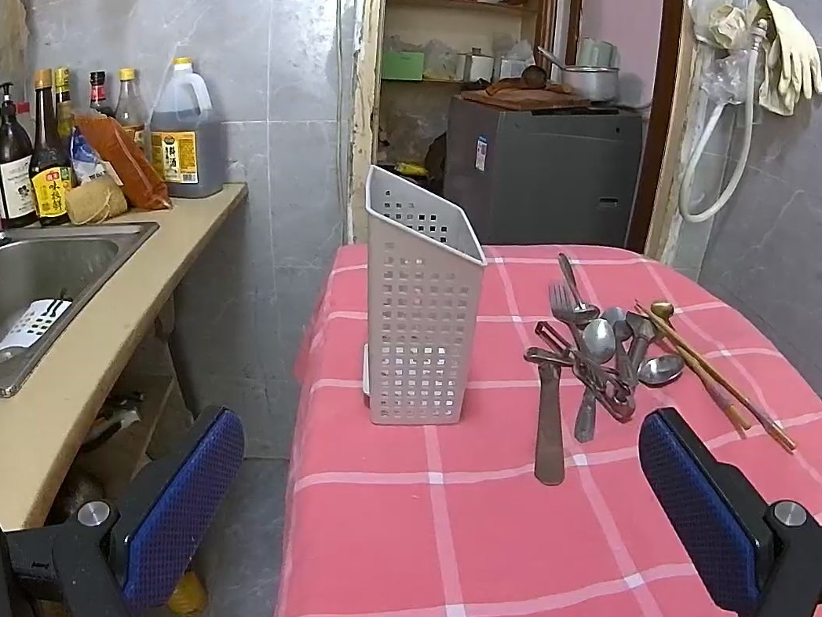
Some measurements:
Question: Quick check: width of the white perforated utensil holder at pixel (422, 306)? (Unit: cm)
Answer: 7.1 cm.

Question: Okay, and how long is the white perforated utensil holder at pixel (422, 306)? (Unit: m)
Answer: 0.184 m.

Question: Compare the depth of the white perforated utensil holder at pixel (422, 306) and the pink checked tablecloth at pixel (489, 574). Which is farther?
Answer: The white perforated utensil holder.

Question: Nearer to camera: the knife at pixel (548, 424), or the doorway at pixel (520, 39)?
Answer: The knife.

